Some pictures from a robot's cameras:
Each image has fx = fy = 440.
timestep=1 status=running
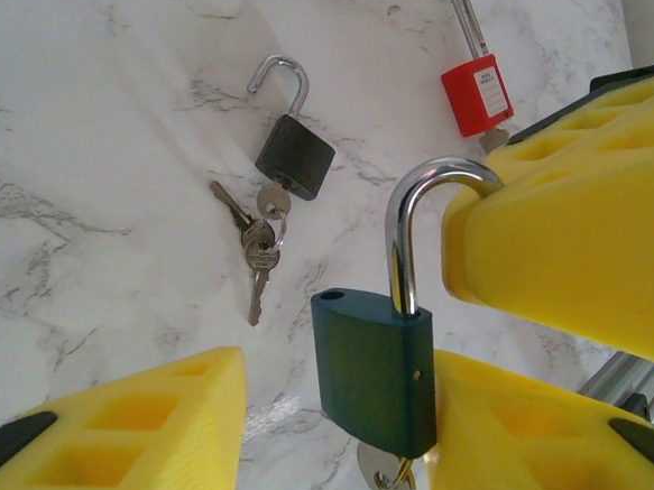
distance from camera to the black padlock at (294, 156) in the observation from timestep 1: 19.9 cm
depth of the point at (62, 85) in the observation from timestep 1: 15.6 cm
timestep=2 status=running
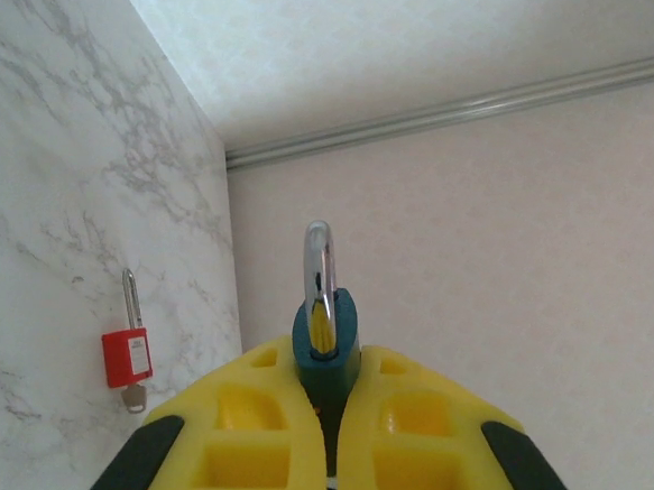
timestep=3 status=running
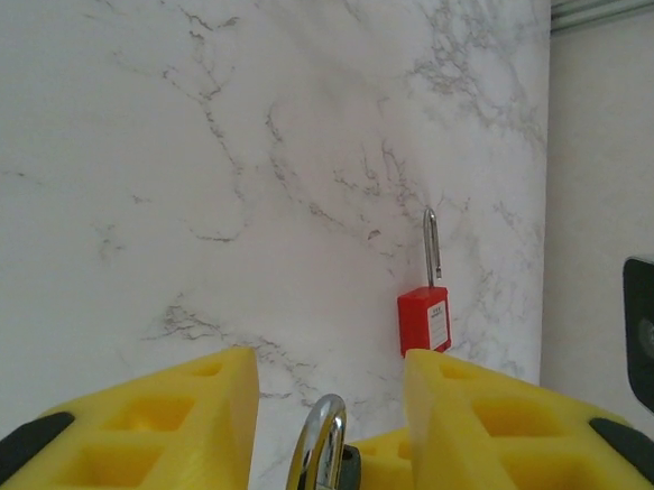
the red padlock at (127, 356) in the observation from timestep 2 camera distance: 36.8 cm
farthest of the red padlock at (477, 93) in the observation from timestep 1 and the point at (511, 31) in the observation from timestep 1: the point at (511, 31) in the observation from timestep 1
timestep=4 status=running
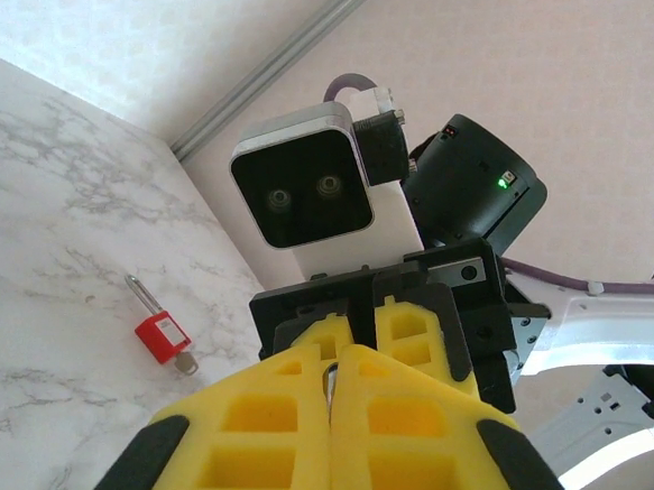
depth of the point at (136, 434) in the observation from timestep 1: 6.1 cm
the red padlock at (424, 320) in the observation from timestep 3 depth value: 29.9 cm
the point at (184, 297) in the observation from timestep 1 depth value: 17.8 cm
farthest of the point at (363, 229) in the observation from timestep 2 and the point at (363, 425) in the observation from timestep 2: the point at (363, 229) in the observation from timestep 2
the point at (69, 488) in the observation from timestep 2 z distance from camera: 30.3 cm
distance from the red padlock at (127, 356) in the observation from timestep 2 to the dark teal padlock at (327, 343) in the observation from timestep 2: 34.9 cm
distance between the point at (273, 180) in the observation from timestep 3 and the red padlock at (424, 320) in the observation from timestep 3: 14.9 cm
